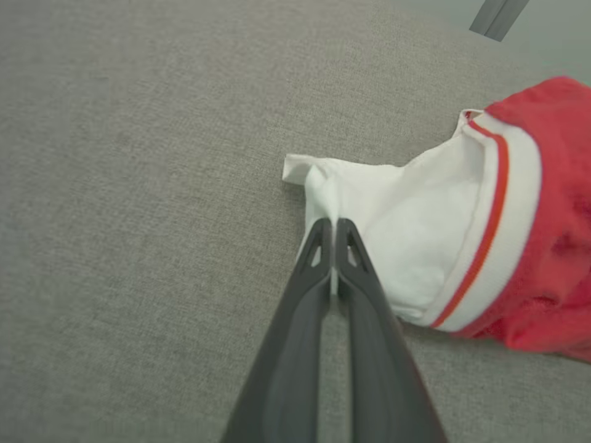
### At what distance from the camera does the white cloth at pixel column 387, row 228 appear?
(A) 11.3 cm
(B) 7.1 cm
(A)

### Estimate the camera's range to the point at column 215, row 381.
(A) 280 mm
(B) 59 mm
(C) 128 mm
(C)

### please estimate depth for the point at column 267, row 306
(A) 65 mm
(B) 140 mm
(B)

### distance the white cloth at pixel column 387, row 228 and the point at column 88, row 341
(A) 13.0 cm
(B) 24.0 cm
(A)

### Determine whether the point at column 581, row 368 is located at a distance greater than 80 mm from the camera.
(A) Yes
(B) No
(A)

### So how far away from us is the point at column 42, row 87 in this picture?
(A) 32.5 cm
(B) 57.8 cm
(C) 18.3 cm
(C)

